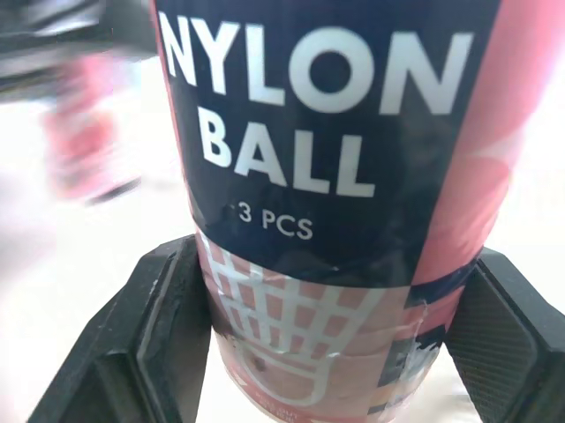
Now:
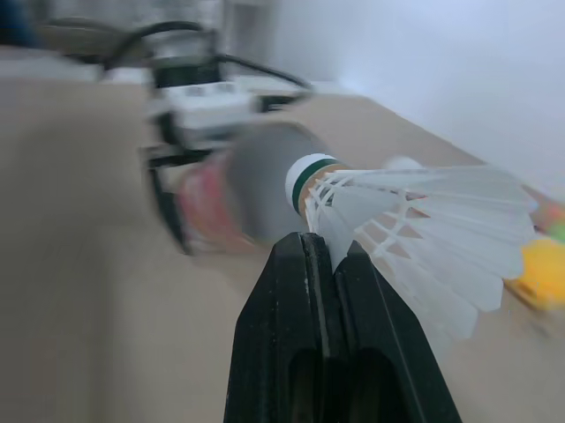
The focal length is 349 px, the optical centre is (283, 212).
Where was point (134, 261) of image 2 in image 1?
out of view
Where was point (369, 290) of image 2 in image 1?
on the gripper
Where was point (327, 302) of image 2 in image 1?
on the gripper
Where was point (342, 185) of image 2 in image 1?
moved
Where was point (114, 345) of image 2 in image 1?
out of view
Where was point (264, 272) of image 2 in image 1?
on the gripper
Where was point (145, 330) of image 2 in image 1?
out of view
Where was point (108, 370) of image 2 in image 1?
out of view
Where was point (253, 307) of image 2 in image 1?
on the gripper
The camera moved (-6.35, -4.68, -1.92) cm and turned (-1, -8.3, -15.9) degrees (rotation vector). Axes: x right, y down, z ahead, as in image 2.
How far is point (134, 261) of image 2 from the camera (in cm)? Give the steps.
Match in image 1: out of view, so can't triangulate
Depth by eye ≈ 27.3 cm
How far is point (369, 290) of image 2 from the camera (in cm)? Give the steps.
Match in image 1: it moves with the camera, so can't triangulate
Depth by eye ≈ 6.6 cm
